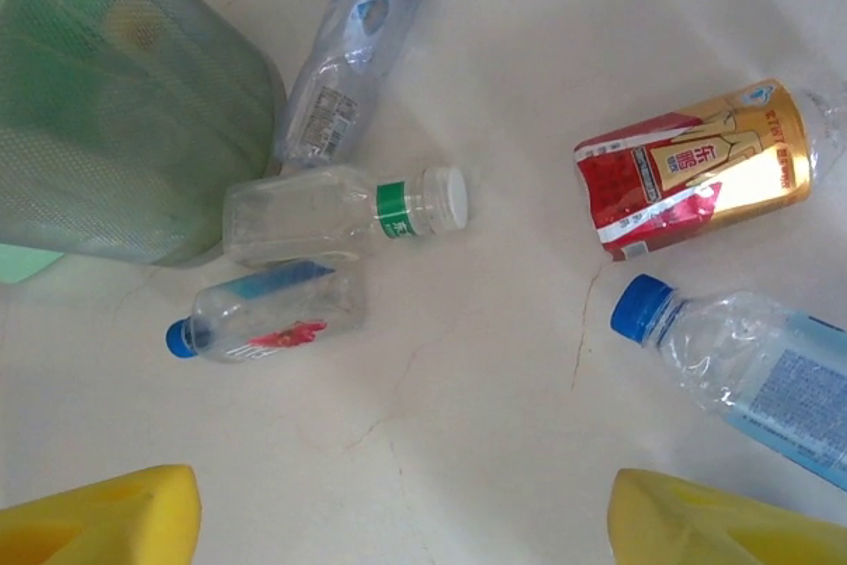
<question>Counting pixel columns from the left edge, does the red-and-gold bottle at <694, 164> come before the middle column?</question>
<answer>No</answer>
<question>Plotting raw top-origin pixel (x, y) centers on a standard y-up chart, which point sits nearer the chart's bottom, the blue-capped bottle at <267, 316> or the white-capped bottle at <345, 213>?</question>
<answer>The white-capped bottle</answer>
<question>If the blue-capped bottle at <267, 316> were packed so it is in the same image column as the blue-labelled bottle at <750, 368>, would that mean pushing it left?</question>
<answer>No</answer>
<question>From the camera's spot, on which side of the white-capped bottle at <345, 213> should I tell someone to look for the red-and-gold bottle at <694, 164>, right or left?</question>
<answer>Right</answer>
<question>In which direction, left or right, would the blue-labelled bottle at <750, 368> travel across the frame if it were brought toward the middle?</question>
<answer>Left</answer>
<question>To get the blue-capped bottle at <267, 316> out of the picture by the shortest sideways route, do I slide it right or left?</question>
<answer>Left</answer>
